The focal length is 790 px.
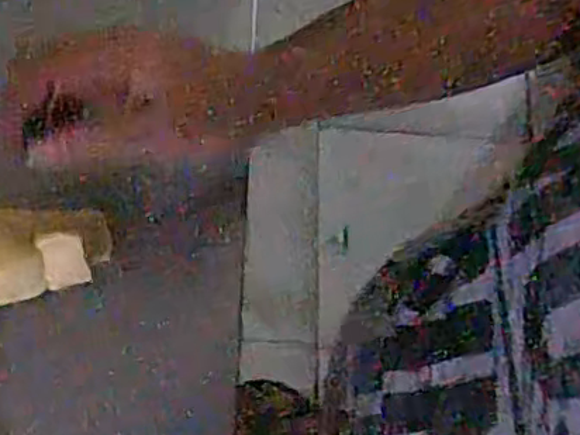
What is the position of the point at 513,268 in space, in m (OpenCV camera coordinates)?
(0.081, 0.019, 0.308)

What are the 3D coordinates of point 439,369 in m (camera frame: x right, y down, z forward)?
(0.064, 0.067, 0.356)

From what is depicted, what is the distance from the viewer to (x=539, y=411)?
0.946 ft

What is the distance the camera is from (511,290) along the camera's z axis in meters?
0.309

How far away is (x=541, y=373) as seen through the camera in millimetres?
287

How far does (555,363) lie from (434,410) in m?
0.088

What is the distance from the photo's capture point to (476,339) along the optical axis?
1.108 ft

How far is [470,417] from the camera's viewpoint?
1.104 feet

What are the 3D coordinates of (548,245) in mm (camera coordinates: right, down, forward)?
(87, 10, 286)

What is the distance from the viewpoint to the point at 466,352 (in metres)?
0.342

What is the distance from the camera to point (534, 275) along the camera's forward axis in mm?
294

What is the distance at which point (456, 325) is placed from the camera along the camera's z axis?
0.352m

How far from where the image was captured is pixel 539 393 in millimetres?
289

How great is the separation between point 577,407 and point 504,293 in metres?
0.059
